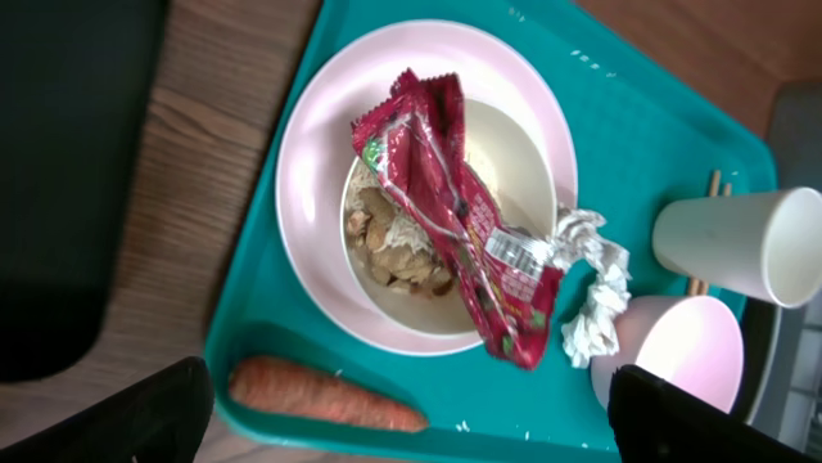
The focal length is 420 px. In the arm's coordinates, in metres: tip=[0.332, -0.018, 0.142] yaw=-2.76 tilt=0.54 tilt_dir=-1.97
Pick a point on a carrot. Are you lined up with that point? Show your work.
Carrot: at (275, 386)
Where the gripper would land: (312, 280)
Error right in the image ~ -0.018 m
Error up in the image ~ -0.051 m
Image right, in the arm's axes = (cos(yaw), sin(yaw)) = (cos(-2.76), sin(-2.76)) = (-0.928, -0.372)
Image up, in the arm's axes = (-sin(yaw), cos(yaw)) = (0.372, -0.928)
Move = error right * image right + error up * image up = -0.018 * (-0.928, -0.372) + (-0.051) * (0.372, -0.928) = (-0.002, 0.054) m
New position = tip + move = (0.332, -0.018) + (-0.002, 0.054) = (0.330, 0.036) m
Length of the move = sqrt((-0.002)**2 + 0.054**2) = 0.054 m
Lined up (within 0.02 m)? 0.054 >= 0.02, so no
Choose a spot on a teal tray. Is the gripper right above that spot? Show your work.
Teal tray: at (655, 136)
Where the gripper would land: (312, 280)
Error right in the image ~ 0.271 m
Error up in the image ~ 0.093 m
Image right, in the arm's axes = (cos(yaw), sin(yaw)) = (cos(-2.76), sin(-2.76)) = (-0.928, -0.372)
Image up, in the arm's axes = (-sin(yaw), cos(yaw)) = (0.372, -0.928)
Move = error right * image right + error up * image up = 0.271 * (-0.928, -0.372) + 0.093 * (0.372, -0.928) = (-0.217, -0.187) m
New position = tip + move = (0.332, -0.018) + (-0.217, -0.187) = (0.115, -0.205) m
Length of the move = sqrt((-0.217)**2 + (-0.187)**2) = 0.286 m
Lined up (within 0.02 m)? 0.286 >= 0.02, so no
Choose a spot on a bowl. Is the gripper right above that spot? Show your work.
Bowl: at (677, 332)
Where the gripper would land: (312, 280)
Error right in the image ~ 0.274 m
Error up in the image ~ -0.058 m
Image right, in the arm's axes = (cos(yaw), sin(yaw)) = (cos(-2.76), sin(-2.76)) = (-0.928, -0.372)
Image up, in the arm's axes = (-sin(yaw), cos(yaw)) = (0.372, -0.928)
Move = error right * image right + error up * image up = 0.274 * (-0.928, -0.372) + (-0.058) * (0.372, -0.928) = (-0.276, -0.048) m
New position = tip + move = (0.332, -0.018) + (-0.276, -0.048) = (0.056, -0.066) m
Length of the move = sqrt((-0.276)**2 + (-0.048)**2) = 0.280 m
Lined up (within 0.02 m)? 0.280 >= 0.02, so no
